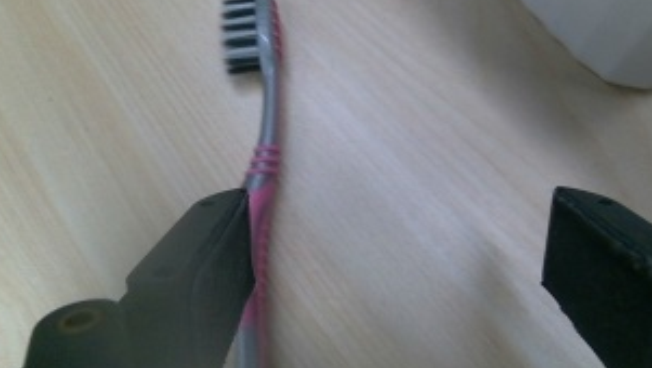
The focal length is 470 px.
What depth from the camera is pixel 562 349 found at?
0.122m

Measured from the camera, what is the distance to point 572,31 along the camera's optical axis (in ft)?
0.444

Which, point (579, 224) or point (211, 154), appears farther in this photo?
point (211, 154)

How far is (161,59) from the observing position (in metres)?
0.164

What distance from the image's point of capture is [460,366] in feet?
0.406

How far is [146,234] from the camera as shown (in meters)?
0.145

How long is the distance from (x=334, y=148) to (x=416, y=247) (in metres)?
0.040

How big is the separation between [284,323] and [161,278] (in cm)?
7.0

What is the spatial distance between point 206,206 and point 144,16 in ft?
0.362

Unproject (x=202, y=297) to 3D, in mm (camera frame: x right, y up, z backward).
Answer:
(-18, -17, -71)

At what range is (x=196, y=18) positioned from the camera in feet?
0.550

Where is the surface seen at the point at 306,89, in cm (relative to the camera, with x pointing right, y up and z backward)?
(-0.6, 3.1, -15.4)

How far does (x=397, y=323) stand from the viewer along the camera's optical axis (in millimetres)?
129

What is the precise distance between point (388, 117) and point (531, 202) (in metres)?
0.050

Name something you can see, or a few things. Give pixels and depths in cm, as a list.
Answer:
- pink toothbrush (263, 137): 14.3 cm

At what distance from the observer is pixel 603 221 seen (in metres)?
0.078

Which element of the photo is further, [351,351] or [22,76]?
[22,76]

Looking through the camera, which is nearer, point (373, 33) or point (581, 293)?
point (581, 293)
